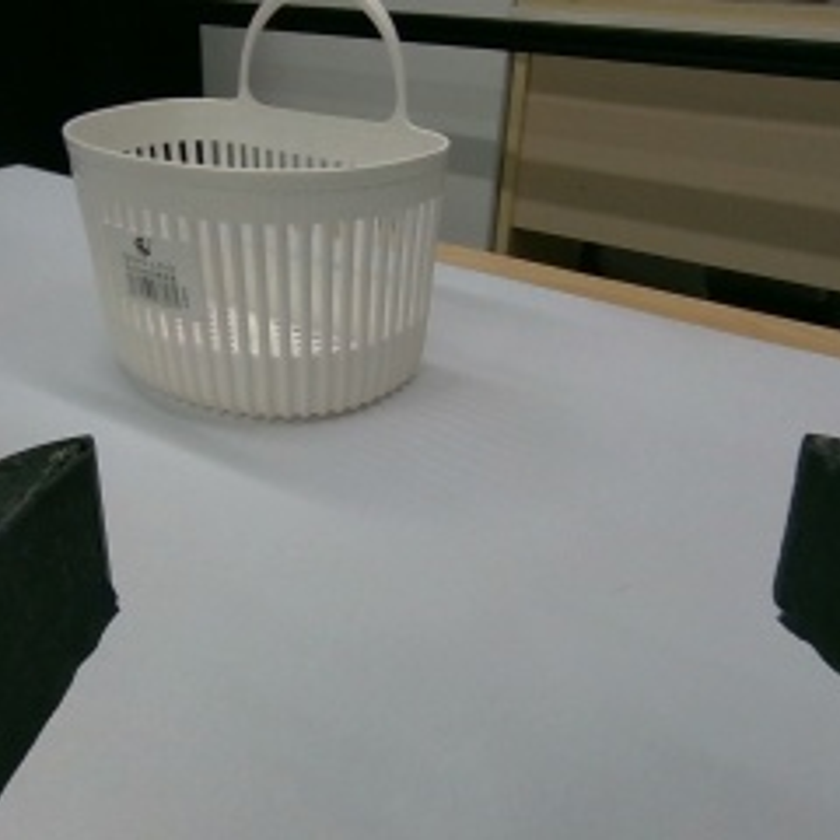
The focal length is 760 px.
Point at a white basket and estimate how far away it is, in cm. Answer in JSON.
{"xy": [260, 208], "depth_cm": 25.5}
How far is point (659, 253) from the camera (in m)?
1.418
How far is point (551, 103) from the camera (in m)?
1.383
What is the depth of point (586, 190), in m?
1.430
